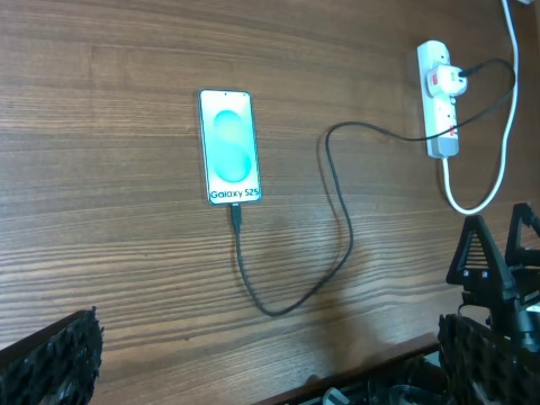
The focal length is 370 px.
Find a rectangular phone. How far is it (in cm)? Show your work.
Location: (225, 106)
Edges: (224, 90), (234, 201)
Span in the image = √((234 - 224)² + (201 - 90)²) = 111 px
True span ≈ 14.3 cm
Depth = focal length × true span / span in the image = 370 × 14.3 / 111 = 47.7 cm
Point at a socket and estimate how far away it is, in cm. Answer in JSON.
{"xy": [432, 54], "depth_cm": 63.6}
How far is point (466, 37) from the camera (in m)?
0.727
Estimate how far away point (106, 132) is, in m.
0.407
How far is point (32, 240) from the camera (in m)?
0.366
